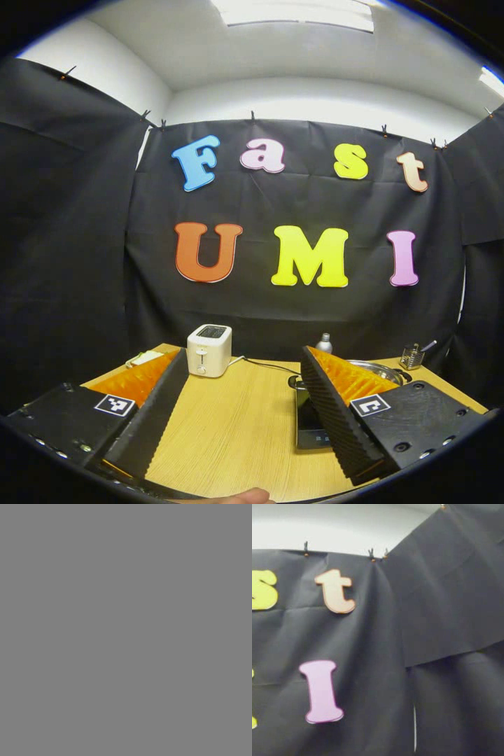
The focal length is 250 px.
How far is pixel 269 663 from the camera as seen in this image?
100.8cm

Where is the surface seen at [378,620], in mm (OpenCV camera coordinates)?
(8, -58, 1342)

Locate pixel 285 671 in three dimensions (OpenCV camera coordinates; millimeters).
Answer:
(-403, 206, 1024)

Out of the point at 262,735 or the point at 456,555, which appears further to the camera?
the point at 456,555

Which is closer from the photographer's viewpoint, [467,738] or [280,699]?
[467,738]

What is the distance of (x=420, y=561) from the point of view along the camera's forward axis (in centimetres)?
126.1

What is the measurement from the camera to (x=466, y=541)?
0.98 metres

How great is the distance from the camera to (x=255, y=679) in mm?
951

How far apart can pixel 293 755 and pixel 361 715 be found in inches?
14.70

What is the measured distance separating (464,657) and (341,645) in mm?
580

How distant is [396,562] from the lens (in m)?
1.45

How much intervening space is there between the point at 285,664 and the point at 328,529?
1.30 meters

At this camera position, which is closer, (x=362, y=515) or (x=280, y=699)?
(x=280, y=699)

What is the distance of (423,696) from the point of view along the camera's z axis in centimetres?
110.3

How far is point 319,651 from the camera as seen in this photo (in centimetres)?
113.6

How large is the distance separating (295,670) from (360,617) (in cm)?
46.4

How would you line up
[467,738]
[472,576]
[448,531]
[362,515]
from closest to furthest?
[467,738] → [472,576] → [448,531] → [362,515]

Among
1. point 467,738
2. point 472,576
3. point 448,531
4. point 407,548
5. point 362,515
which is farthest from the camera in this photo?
point 362,515

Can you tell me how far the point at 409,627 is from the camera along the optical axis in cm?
126.4

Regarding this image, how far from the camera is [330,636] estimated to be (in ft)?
3.92

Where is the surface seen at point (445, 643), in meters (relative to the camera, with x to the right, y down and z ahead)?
(0.291, 0.050, 1.030)

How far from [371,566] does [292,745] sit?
1.24 metres

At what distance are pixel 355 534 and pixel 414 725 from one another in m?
1.58
